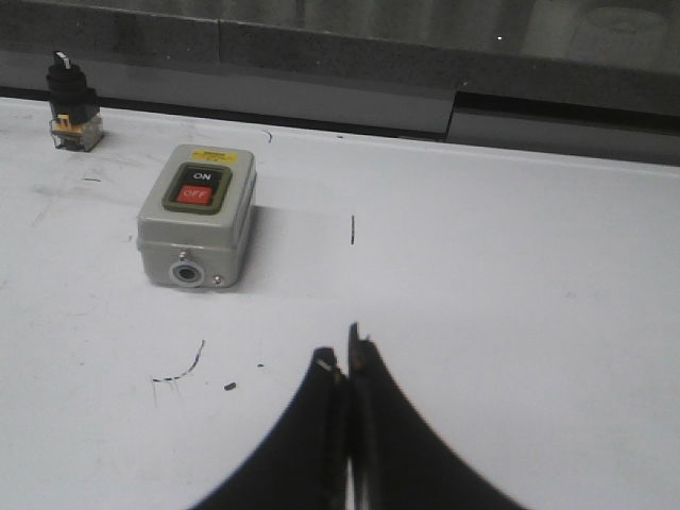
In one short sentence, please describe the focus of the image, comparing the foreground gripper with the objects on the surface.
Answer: The gripper in the foreground is blurred, whereas the objects on the surface are in clearer focus.
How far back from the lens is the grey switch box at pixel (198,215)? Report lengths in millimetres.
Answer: 303mm.
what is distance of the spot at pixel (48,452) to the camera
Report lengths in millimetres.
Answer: Roughly 237mm from the viewpoint.
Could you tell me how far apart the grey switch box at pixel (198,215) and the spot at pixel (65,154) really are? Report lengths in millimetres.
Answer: Roughly 205mm.
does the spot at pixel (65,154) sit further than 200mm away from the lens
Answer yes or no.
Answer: yes
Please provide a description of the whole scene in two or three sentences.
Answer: A grey box with a black ON button and a red OFF button rests on a white surface bearing scattered dark marks. To its left and farther back is a small black component with an orange part and a clear base. Dark gripper fingers extend into view from the bottom, and a dark, horizontal ledge runs along the background.
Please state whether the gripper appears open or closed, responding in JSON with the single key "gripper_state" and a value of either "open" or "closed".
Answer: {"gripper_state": "closed"}
